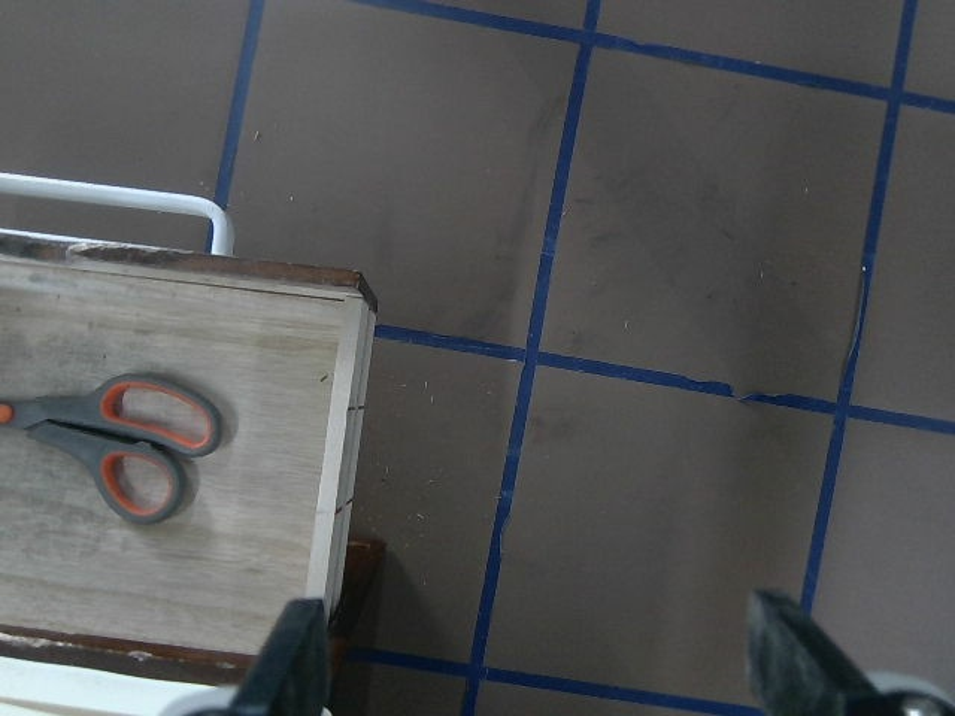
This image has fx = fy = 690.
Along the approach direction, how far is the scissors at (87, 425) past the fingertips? I'd say 21.8 centimetres.
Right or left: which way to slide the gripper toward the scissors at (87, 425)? I'd say left.
